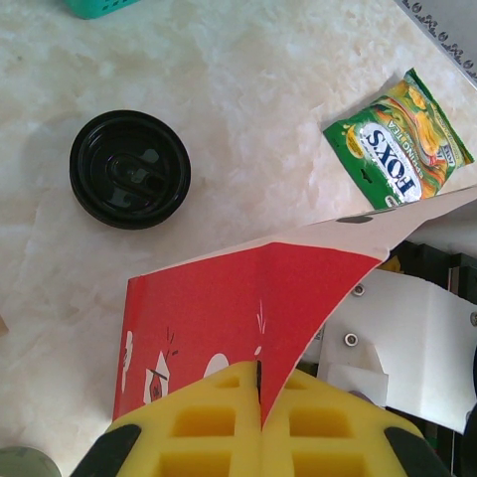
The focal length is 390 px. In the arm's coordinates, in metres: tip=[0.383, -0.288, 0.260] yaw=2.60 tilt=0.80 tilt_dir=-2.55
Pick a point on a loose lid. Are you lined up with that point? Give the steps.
Loose lid: at (129, 169)
Spot straight below the gripper: (139, 355)
Gap right in the picture: about -0.022 m
Gap up in the picture: about 0.144 m
Picture right, in the arm's axes = (cos(yaw), sin(yaw)) = (cos(2.60), sin(2.60)) = (-0.857, 0.516)
Picture up, in the arm's axes = (-sin(yaw), cos(yaw)) = (-0.516, -0.857)
Move = gap right * picture right + gap up * picture up = -0.022 * (-0.857, 0.516) + 0.144 * (-0.516, -0.857) = (-0.055, -0.135) m
New position = tip + move = (0.383, -0.288) + (-0.055, -0.135) = (0.328, -0.423) m
Distance to move = sqrt((-0.055)^2 + (-0.135)^2) = 0.146 m
Lined up (within 0.02 m)? 0.146 >= 0.02, so no
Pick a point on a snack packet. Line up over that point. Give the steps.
Snack packet: at (397, 149)
Spot straight below the gripper: (139, 355)
Gap right in the picture: about 0.246 m
Gap up in the picture: about 0.212 m
Picture right, in the arm's axes = (cos(yaw), sin(yaw)) = (cos(2.60), sin(2.60)) = (-0.857, 0.516)
Picture up, in the arm's axes = (-sin(yaw), cos(yaw)) = (-0.516, -0.857)
Move = gap right * picture right + gap up * picture up = 0.246 * (-0.857, 0.516) + 0.212 * (-0.516, -0.857) = (-0.320, -0.055) m
New position = tip + move = (0.383, -0.288) + (-0.320, -0.055) = (0.063, -0.343) m
Distance to move = sqrt((-0.320)^2 + (-0.055)^2) = 0.325 m
Lined up to begin with (within 0.02 m)? 0.325 >= 0.02, so no
